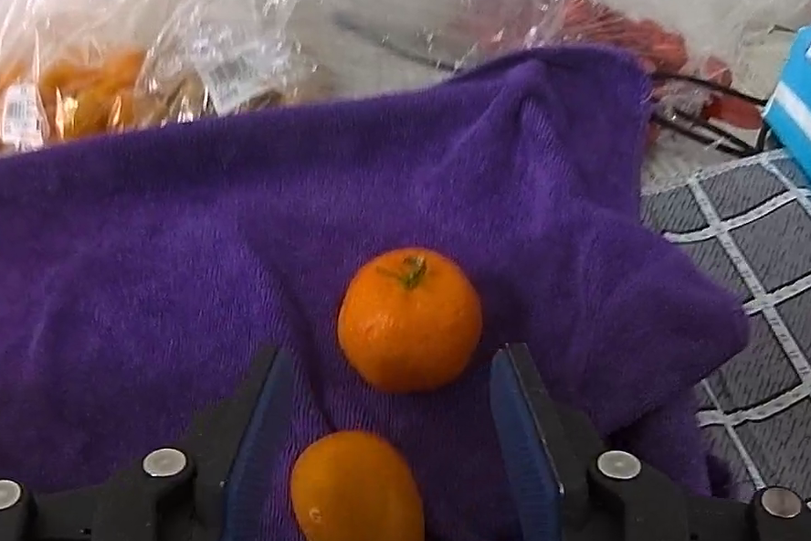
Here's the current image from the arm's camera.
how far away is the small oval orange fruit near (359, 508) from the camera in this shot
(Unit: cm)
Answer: approximately 12 centimeters
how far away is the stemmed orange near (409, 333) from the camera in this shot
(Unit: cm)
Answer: approximately 15 centimeters
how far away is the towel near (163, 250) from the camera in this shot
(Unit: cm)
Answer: approximately 23 centimeters
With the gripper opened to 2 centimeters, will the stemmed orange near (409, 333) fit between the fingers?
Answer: no
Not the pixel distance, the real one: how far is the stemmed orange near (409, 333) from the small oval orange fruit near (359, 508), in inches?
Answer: approximately 2 inches
